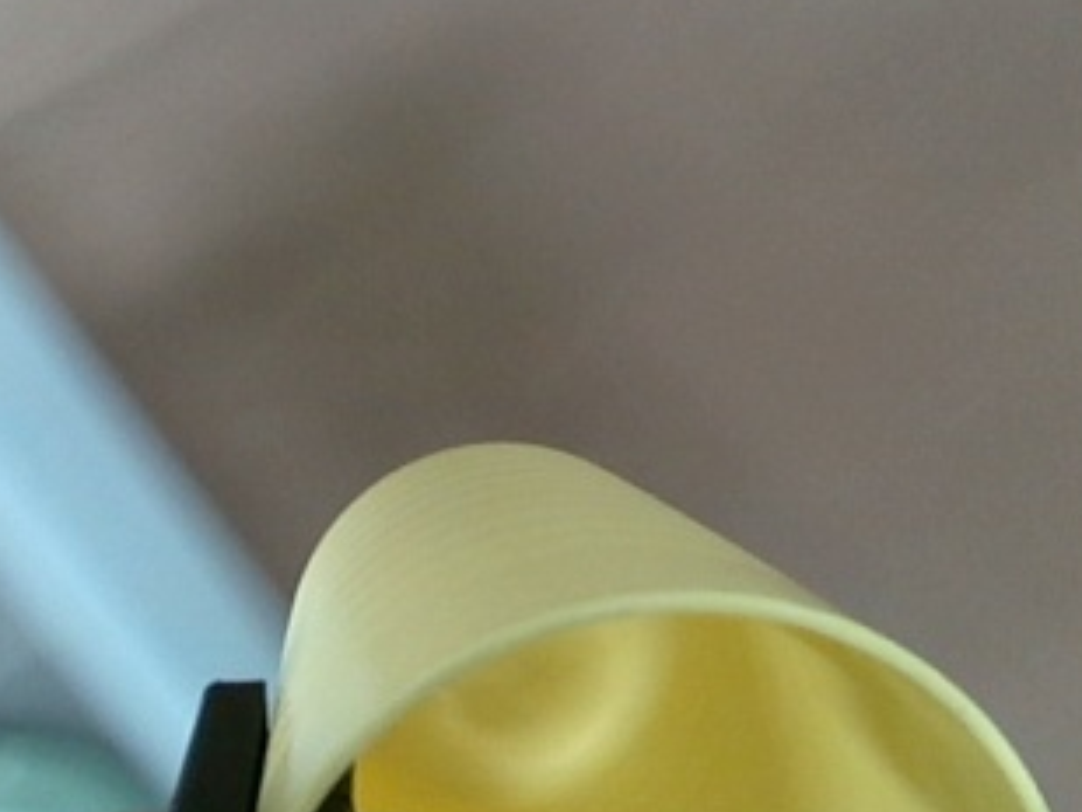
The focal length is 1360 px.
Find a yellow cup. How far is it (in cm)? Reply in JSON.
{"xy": [502, 705], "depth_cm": 22.8}
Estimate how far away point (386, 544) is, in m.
0.180
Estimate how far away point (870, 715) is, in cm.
18.3
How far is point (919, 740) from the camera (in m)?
0.169
